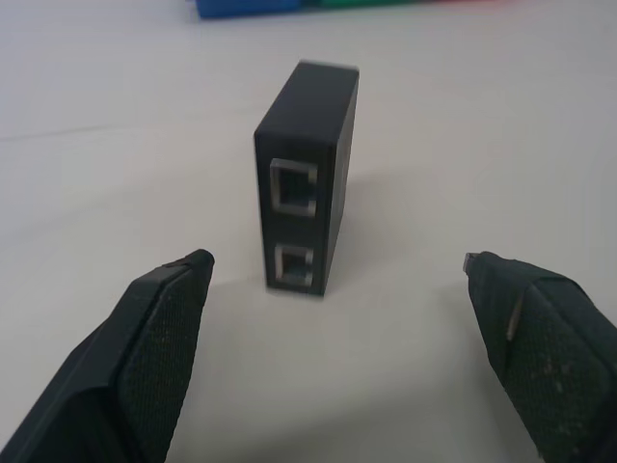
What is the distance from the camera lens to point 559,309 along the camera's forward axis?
65 millimetres

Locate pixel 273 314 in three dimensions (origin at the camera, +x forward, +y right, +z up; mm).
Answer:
(111, -10, -24)

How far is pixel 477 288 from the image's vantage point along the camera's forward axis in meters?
0.089

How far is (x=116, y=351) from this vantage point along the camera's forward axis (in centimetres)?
5.8

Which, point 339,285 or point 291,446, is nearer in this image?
point 291,446

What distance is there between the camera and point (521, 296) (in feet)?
0.239

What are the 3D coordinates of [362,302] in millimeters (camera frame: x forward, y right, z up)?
(114, 16, -21)

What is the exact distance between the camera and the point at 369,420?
0.089m

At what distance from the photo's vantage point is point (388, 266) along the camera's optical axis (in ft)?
0.400

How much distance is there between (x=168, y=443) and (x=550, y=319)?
7.3 centimetres

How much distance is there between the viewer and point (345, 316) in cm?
11.1

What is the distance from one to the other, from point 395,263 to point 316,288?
29mm

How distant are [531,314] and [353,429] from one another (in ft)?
0.154

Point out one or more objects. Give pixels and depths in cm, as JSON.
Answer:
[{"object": "small black box", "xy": [307, 174], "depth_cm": 9.1}]

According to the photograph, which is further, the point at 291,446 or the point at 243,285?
the point at 243,285

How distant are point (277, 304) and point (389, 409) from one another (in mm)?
42

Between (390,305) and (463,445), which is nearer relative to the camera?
(463,445)

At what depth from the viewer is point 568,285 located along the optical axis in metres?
0.069
